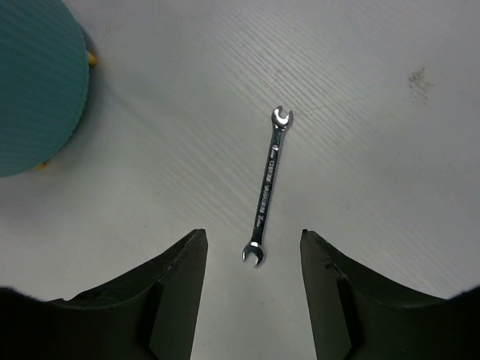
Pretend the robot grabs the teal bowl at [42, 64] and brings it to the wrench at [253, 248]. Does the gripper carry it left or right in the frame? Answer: right
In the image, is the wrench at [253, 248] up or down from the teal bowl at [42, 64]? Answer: down
